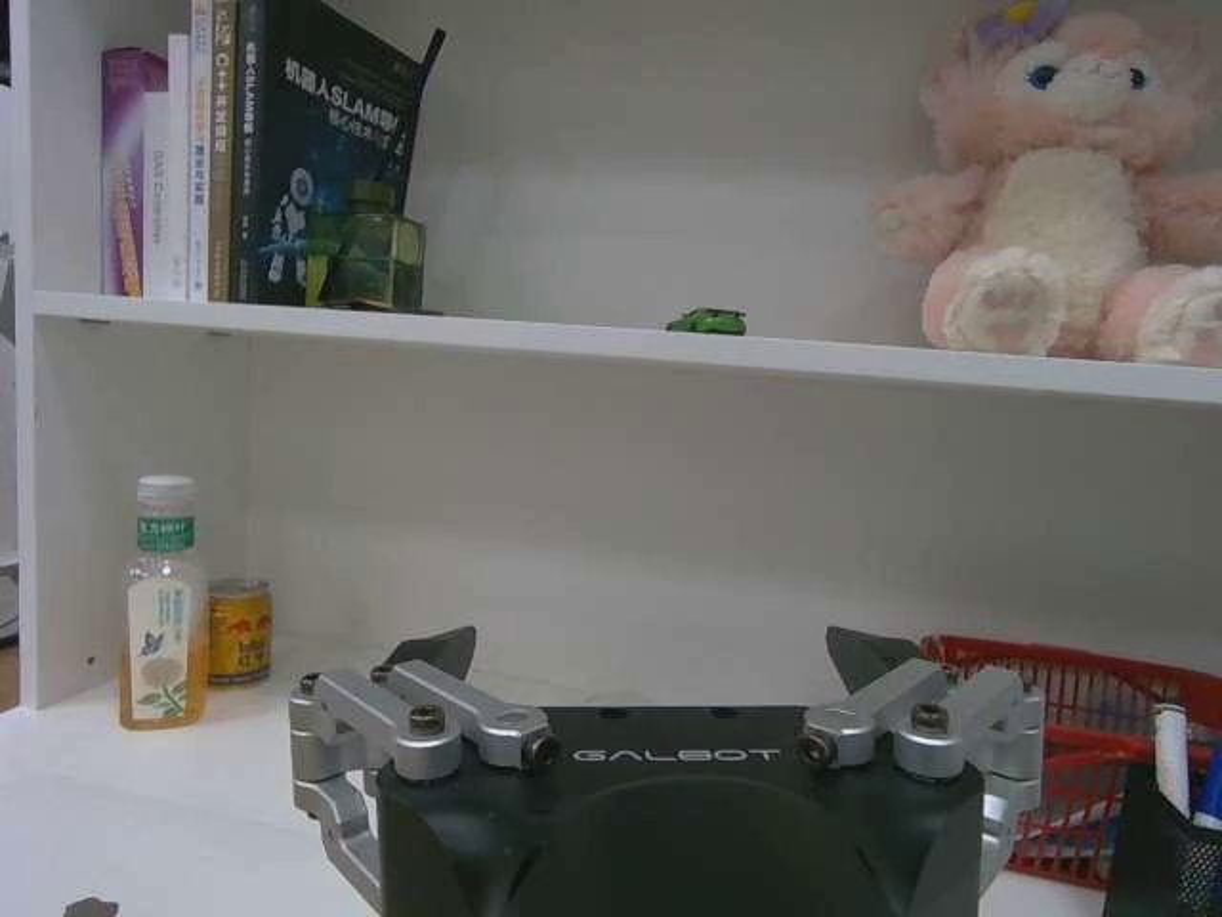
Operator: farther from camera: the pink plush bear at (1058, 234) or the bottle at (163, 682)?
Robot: bottle
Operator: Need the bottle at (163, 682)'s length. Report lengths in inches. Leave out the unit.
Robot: 8.1
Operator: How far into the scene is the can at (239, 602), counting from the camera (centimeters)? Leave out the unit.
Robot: 68.1
